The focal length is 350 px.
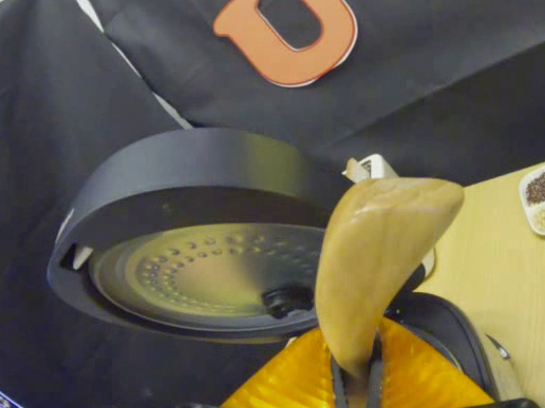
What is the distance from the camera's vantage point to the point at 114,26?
0.686 m

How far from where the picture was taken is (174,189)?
0.112 meters

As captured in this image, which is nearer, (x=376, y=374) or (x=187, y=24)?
(x=376, y=374)

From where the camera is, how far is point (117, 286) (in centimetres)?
19.5

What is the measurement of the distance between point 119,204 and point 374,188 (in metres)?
0.089

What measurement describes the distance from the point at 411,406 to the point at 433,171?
65.7 cm

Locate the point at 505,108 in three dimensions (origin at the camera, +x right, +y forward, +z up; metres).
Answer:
(0.414, 0.489, 0.200)

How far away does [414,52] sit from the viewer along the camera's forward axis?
0.514 m

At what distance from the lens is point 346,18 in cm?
53.2

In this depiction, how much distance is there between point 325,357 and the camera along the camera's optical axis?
10.9cm

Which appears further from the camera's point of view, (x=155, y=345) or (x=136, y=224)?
(x=155, y=345)

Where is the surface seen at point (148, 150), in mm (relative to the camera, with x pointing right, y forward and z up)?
(-49, 124, 22)

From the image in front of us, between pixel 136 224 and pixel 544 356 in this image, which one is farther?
pixel 544 356

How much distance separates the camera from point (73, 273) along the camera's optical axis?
0.162 meters

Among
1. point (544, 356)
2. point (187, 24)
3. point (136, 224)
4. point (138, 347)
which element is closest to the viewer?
point (136, 224)

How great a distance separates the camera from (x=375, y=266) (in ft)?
0.279

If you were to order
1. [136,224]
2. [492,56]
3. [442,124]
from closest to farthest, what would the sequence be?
[136,224], [492,56], [442,124]

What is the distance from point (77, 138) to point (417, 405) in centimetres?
108.6

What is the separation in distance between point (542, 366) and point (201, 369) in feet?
3.266

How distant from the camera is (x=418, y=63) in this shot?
0.524 meters

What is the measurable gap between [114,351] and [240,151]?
1.028 m

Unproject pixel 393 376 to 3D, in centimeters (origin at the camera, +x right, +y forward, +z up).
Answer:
(3.4, 9.0, -6.3)

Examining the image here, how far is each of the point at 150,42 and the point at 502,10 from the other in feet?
2.445
